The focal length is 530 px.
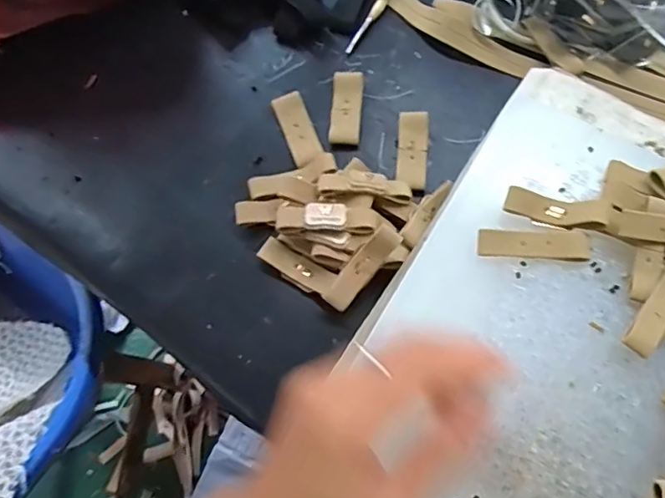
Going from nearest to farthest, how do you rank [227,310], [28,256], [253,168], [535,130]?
[535,130]
[227,310]
[253,168]
[28,256]

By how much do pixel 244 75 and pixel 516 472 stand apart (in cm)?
33.3

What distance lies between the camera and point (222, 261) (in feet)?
1.226

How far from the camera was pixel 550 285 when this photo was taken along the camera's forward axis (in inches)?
11.16

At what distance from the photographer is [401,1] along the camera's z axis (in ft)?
1.380

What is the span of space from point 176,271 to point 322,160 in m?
0.121

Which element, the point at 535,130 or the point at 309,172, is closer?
the point at 535,130

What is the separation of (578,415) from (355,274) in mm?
151

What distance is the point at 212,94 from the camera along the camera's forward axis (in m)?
0.419

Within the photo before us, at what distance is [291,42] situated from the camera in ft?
1.411

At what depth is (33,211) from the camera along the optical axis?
410 mm

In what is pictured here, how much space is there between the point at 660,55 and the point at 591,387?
0.266 meters

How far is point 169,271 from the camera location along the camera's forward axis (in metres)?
0.380

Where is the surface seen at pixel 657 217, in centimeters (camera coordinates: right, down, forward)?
(18.0, -1.7, 26.6)

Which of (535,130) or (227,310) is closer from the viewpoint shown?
(535,130)

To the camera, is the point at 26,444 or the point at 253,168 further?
the point at 26,444

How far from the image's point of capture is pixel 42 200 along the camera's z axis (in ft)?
1.355

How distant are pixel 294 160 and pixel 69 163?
16.1cm

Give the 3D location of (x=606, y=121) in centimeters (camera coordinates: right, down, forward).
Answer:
(18.6, -8.7, 33.1)

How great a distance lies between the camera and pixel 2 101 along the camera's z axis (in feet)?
1.469

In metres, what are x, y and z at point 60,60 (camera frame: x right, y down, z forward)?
(-0.200, -0.144, 0.449)

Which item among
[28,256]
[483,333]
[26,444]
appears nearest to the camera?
[483,333]

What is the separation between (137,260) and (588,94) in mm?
328
